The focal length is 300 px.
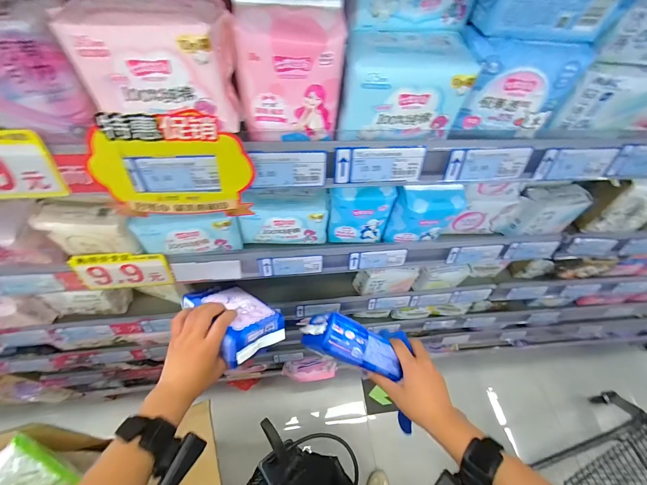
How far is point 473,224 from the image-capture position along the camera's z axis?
497 mm

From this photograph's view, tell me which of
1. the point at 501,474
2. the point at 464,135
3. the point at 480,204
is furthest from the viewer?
the point at 480,204

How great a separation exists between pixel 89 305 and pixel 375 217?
541 mm

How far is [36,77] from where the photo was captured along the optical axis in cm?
23.2

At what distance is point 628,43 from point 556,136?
0.092 meters

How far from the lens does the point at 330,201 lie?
0.430m

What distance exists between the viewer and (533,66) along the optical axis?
0.887 feet

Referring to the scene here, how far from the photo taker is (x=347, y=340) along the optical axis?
441 millimetres

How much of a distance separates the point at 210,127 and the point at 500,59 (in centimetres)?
26.2

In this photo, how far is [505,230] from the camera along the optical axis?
1.729ft

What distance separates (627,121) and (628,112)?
21 millimetres

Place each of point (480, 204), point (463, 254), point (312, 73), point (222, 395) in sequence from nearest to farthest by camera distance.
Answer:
point (312, 73), point (480, 204), point (463, 254), point (222, 395)

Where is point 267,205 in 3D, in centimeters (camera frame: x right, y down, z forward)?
(-7.7, -5.1, 41.0)

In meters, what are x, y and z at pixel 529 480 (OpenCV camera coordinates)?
(0.228, 0.264, 0.332)

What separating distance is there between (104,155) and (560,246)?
68.6 cm

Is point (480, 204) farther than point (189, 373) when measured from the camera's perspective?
Yes

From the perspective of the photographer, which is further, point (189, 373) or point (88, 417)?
point (88, 417)

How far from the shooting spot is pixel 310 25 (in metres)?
0.226

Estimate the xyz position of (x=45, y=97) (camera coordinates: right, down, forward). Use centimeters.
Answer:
(-22.3, -11.7, 24.1)

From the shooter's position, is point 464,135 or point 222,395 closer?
point 464,135

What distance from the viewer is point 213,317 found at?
417 millimetres

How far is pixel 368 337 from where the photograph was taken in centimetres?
45.9

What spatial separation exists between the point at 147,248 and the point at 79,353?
1.776 ft
